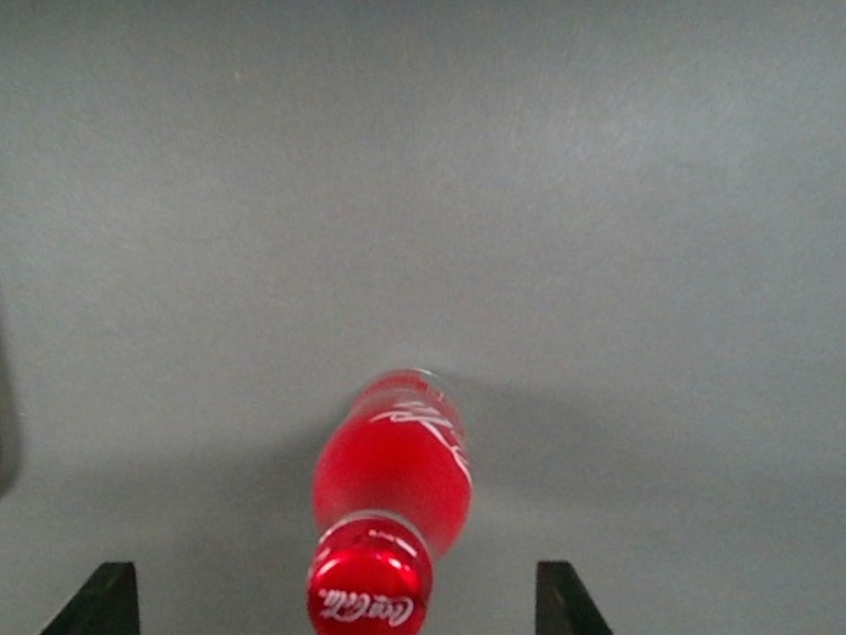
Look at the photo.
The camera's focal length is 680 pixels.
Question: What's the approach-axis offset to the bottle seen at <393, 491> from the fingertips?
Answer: 22 mm.

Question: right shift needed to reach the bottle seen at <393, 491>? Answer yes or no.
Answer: Yes.

